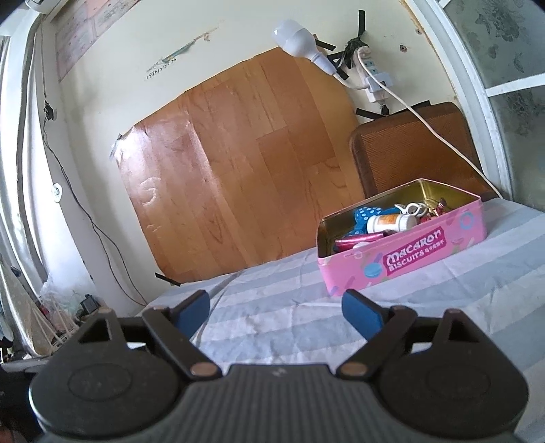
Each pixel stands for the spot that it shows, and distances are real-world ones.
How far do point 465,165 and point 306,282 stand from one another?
1.774 feet

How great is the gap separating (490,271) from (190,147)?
735 mm

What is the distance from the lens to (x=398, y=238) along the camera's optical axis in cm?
34.8

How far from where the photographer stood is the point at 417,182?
0.580 m

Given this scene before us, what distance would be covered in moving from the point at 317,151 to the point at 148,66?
62.8cm

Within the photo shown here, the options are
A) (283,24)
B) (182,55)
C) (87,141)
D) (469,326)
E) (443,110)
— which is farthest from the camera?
(87,141)

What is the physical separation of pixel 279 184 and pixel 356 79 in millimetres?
353

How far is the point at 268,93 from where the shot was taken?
590 mm

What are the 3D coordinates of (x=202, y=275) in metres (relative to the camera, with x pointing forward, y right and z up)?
(0.792, -0.242, -0.130)

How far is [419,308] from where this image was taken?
27.6 cm

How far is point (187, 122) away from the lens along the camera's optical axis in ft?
2.116

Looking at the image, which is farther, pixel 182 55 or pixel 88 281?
pixel 88 281

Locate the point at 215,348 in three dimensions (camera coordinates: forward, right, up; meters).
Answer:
(0.387, -0.104, -0.189)

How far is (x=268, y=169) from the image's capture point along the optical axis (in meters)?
0.649

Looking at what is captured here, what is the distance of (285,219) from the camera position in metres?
0.692

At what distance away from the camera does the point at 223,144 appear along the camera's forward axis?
2.116 ft

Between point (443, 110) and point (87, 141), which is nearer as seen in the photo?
point (443, 110)

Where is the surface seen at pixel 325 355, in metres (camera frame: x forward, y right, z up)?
(0.282, 0.058, -0.146)

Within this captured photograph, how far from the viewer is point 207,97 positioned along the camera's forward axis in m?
0.617

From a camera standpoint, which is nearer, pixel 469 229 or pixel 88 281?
pixel 469 229

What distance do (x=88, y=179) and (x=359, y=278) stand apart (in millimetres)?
993

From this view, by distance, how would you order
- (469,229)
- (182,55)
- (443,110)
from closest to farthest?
(469,229) → (443,110) → (182,55)

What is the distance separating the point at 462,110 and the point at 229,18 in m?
0.729
